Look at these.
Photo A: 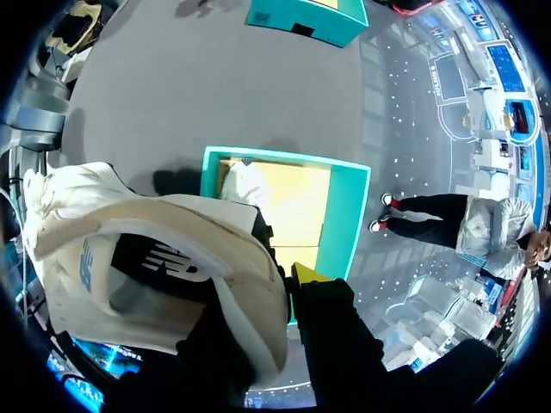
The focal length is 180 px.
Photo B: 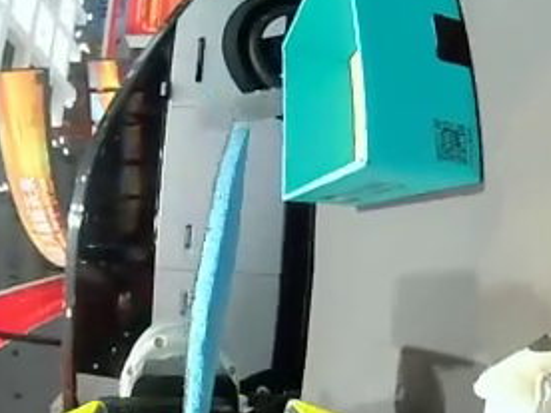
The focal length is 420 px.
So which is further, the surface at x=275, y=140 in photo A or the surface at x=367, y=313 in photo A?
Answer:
the surface at x=367, y=313 in photo A
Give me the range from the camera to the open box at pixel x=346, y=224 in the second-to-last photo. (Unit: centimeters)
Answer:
37.2 cm
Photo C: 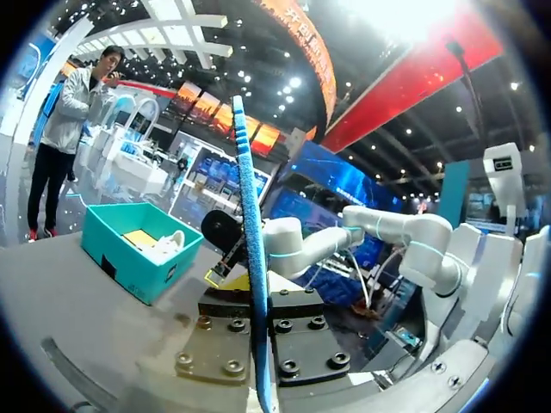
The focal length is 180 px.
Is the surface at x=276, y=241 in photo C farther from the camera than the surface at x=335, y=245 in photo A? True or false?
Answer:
true
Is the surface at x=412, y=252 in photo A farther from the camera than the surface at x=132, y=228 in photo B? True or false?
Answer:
false
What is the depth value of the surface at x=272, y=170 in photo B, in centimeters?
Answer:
274.0 cm
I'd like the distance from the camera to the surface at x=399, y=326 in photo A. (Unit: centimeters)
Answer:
200.1 cm
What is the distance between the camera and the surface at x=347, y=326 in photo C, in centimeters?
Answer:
227.4 cm
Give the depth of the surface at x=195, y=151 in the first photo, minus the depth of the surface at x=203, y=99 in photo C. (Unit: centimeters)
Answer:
-521.5 cm
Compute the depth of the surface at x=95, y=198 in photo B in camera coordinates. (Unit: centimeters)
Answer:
254.8 cm
